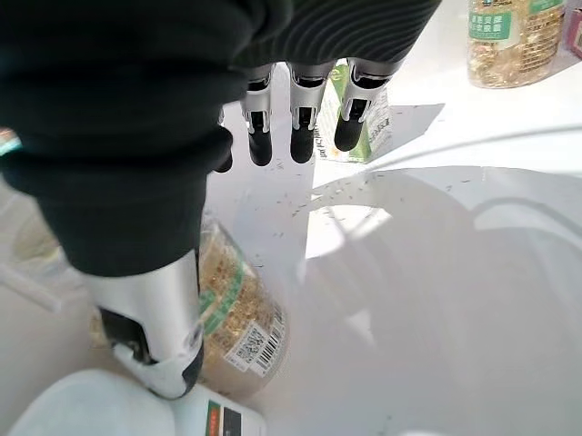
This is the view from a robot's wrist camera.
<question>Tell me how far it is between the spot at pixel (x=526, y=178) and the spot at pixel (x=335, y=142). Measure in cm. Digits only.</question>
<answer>9.5</answer>
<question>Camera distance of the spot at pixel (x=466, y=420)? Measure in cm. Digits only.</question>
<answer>8.4</answer>
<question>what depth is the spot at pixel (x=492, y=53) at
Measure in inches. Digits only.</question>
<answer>7.4</answer>
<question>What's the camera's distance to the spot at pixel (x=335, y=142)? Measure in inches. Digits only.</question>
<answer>6.1</answer>
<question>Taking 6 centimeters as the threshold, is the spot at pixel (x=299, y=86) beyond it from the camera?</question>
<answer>yep</answer>
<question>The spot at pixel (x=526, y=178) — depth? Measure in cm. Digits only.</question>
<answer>13.7</answer>
